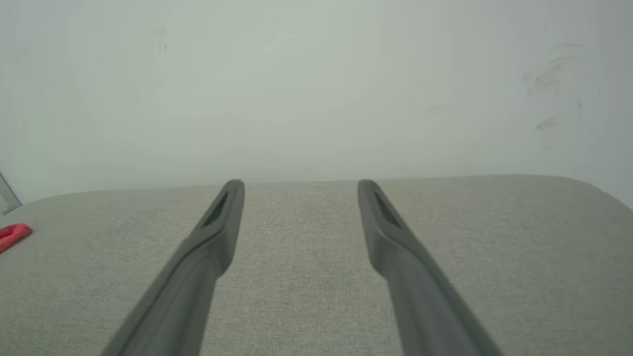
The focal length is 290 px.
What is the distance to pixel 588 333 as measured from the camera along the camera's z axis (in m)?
0.238

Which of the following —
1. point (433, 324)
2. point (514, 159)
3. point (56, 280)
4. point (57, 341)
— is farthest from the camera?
point (514, 159)

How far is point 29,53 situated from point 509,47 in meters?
1.021

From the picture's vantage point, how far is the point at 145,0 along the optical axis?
52.8 centimetres

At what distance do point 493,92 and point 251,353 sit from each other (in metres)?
0.584

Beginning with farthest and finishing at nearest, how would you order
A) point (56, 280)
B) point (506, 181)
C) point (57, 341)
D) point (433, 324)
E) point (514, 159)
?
point (514, 159)
point (506, 181)
point (56, 280)
point (57, 341)
point (433, 324)

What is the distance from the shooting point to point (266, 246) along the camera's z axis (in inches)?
14.01

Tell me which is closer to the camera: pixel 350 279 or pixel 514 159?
pixel 350 279

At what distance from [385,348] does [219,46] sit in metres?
0.572

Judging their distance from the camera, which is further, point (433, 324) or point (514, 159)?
point (514, 159)

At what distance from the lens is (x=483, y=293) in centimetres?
27.7

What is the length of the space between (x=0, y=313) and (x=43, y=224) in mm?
219

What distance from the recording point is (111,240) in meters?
0.396

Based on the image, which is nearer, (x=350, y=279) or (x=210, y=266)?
(x=210, y=266)

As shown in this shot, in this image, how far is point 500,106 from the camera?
0.561m

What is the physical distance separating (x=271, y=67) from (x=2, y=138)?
838 mm

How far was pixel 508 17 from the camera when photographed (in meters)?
0.489

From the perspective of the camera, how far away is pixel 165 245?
1.229 feet

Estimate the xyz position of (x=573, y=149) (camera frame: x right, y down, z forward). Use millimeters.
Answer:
(514, -56, 584)

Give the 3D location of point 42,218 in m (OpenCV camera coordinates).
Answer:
(-0.515, 0.076, 0.493)

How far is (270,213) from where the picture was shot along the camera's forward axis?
1.378ft

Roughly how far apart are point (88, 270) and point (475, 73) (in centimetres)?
69.0

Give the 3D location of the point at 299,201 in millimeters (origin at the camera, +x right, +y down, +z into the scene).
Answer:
(-27, 36, 445)
